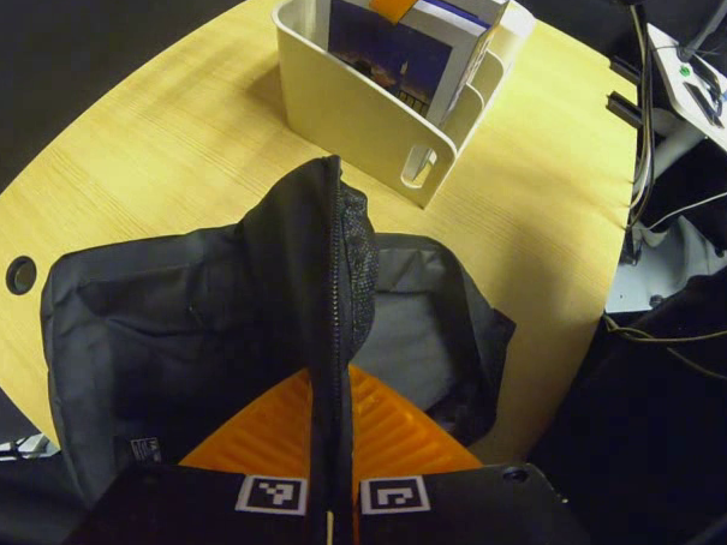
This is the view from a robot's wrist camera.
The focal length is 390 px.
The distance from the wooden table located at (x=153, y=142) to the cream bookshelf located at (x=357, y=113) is 29.3 cm.
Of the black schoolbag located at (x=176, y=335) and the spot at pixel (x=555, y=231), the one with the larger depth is the spot at pixel (x=555, y=231).
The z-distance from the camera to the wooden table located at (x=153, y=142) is 44.3 cm.
